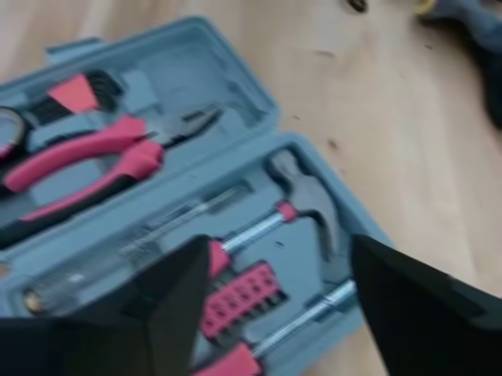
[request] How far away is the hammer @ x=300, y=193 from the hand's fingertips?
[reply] around 103 millimetres
